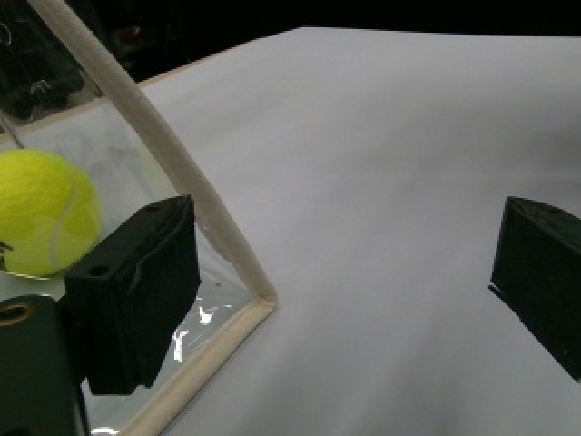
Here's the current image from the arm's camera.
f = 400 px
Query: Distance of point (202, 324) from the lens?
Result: Looking through the camera, point (202, 324) is about 187 millimeters away.
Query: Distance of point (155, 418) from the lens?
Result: Looking through the camera, point (155, 418) is about 149 millimeters away.
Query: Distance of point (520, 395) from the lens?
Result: Looking through the camera, point (520, 395) is about 140 millimeters away.
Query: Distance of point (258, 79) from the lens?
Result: Looking through the camera, point (258, 79) is about 475 millimeters away.
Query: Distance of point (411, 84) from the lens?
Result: Looking through the camera, point (411, 84) is about 411 millimeters away.
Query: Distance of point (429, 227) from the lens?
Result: Looking through the camera, point (429, 227) is about 223 millimeters away.
